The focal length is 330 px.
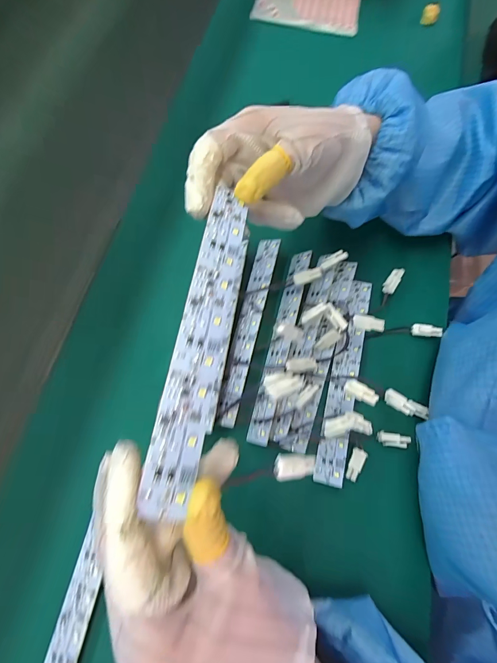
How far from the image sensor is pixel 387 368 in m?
0.346

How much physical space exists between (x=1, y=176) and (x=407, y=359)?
0.542 meters

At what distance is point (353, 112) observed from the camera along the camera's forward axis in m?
0.225

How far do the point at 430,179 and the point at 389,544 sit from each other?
1.018 feet

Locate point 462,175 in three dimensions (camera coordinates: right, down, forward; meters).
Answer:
(0.202, -0.147, 0.309)

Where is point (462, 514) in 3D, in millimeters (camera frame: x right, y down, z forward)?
(132, 113, 201)

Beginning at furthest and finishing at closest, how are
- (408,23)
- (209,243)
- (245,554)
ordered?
(408,23) > (209,243) > (245,554)

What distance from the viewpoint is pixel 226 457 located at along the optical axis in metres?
0.170

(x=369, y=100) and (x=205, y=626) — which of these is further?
(x=369, y=100)

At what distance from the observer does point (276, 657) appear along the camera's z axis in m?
0.149

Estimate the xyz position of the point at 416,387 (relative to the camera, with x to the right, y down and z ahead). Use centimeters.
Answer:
(17.0, 5.7, 33.1)

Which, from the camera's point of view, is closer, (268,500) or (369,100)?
(369,100)

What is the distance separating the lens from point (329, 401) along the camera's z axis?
0.972 ft

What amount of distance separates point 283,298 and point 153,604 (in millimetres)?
257

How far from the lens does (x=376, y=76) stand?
0.841 ft

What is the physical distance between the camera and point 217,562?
145 mm

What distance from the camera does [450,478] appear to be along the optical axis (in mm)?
211

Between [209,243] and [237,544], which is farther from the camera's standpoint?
[209,243]

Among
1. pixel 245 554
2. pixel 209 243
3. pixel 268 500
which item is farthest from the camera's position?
pixel 268 500

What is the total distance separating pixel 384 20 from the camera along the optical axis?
481 mm

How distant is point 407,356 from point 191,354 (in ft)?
0.848

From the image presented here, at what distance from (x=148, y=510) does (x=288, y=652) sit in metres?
0.098

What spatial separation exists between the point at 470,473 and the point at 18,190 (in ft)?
1.872
